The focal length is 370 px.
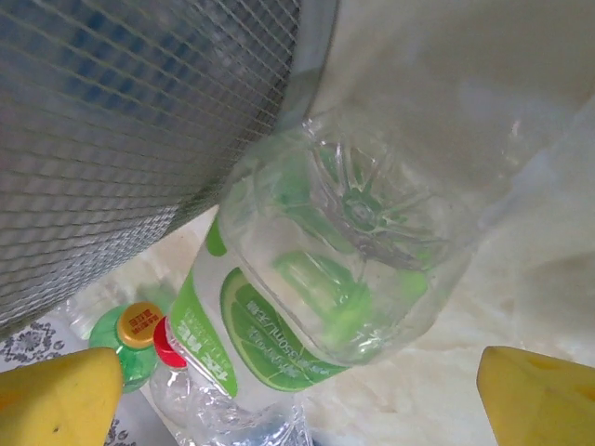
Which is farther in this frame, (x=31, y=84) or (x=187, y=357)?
(x=187, y=357)

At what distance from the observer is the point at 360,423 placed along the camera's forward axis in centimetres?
19.5

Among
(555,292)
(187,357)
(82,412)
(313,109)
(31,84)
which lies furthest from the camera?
(187,357)

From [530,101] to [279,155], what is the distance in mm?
59

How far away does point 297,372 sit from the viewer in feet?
0.31

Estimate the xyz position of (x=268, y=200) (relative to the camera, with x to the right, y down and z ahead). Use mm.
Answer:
(-7, -6, 86)

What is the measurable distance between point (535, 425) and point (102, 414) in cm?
9.5

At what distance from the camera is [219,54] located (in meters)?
0.08

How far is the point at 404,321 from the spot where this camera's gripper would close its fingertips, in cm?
2.9

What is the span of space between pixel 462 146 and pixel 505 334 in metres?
0.06

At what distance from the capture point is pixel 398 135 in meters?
0.11

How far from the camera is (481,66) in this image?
86 mm

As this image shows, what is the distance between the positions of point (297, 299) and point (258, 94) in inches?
2.22

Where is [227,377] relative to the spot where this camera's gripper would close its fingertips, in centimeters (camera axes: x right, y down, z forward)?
(-2.5, 1.7, 3.3)

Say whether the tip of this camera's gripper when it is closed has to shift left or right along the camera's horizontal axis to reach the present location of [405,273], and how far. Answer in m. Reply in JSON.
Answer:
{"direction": "right", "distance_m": 0.025}

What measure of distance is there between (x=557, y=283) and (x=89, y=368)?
0.391 feet

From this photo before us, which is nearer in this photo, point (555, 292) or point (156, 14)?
point (156, 14)

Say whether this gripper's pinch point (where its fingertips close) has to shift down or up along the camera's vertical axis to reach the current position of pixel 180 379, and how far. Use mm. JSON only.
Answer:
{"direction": "down", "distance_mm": 63}

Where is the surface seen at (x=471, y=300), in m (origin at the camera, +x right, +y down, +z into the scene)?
(0.056, 0.024, 0.117)

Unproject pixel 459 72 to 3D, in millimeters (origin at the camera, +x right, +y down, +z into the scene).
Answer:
(40, -38, 90)

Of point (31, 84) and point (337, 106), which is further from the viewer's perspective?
point (337, 106)

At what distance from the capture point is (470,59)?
0.284 feet

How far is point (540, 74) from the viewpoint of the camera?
0.262 feet

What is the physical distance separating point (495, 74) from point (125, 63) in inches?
3.16

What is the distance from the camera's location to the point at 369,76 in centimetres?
10.4

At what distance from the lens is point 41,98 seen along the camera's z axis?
0.191 ft

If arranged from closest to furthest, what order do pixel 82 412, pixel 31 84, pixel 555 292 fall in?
pixel 31 84
pixel 82 412
pixel 555 292
